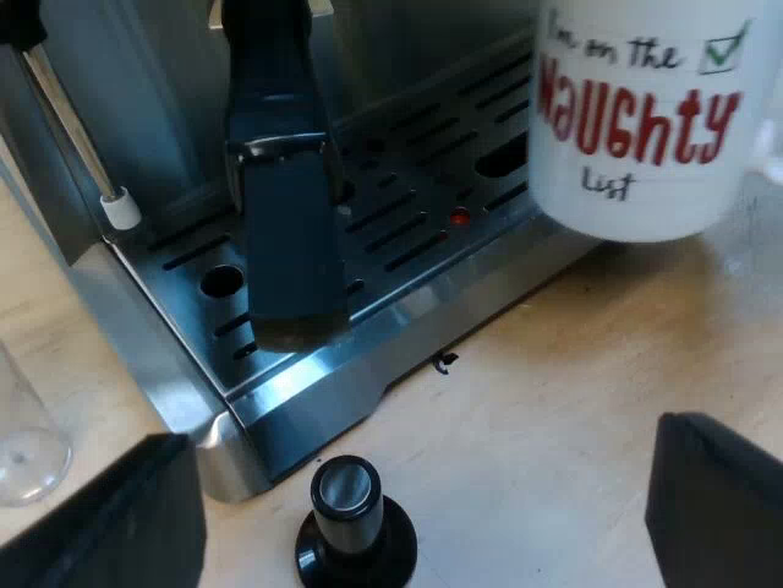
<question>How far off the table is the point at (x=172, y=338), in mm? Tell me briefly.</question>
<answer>Measured up from the table, the point at (x=172, y=338) is at 55 millimeters.</answer>
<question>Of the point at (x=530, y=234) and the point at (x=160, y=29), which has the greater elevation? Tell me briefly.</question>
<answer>The one that's higher is the point at (x=160, y=29).</answer>
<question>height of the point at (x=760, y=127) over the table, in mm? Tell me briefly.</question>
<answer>Relative to the table, the height of the point at (x=760, y=127) is 148 millimeters.</answer>
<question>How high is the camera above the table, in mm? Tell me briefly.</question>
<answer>The camera is 309 millimeters above the table.</answer>
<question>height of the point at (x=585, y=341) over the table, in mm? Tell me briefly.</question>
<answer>Relative to the table, the height of the point at (x=585, y=341) is 0 millimeters.</answer>
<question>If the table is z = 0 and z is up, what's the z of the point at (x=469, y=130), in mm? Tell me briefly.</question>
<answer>Measured up from the table, the point at (x=469, y=130) is at 56 millimeters.</answer>
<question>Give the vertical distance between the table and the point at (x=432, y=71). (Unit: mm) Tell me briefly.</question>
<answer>The point at (x=432, y=71) is 63 millimeters above the table.</answer>
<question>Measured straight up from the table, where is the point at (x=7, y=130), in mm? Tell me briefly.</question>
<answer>Relative to the table, the height of the point at (x=7, y=130) is 121 millimeters.</answer>
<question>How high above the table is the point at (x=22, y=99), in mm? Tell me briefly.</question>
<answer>Measured up from the table, the point at (x=22, y=99) is at 133 millimeters.</answer>
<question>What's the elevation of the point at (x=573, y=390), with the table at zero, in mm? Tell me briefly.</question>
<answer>The point at (x=573, y=390) is 0 millimeters above the table.</answer>
